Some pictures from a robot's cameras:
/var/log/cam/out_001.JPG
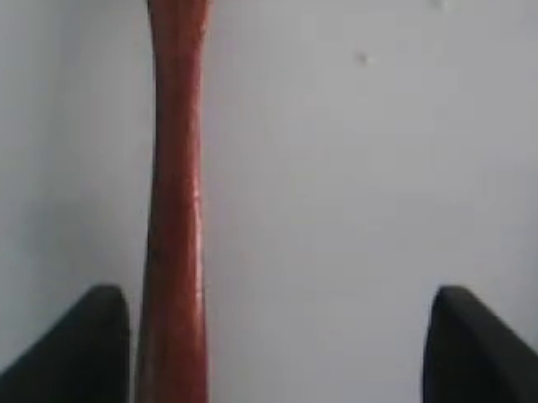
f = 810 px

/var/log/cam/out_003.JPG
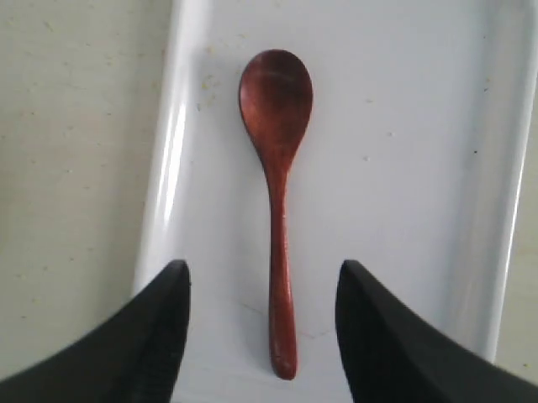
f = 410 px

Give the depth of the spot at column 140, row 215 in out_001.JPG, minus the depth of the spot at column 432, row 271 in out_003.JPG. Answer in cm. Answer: -6.5 centimetres
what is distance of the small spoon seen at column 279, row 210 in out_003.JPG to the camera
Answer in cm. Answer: 23.8 centimetres
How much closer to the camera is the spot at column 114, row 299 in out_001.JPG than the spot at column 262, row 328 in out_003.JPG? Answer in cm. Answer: 12.4 centimetres
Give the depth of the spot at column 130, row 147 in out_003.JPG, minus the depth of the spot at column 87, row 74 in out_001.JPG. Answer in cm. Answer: 9.0 centimetres
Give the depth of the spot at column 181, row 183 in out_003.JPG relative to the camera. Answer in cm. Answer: 24.9 centimetres
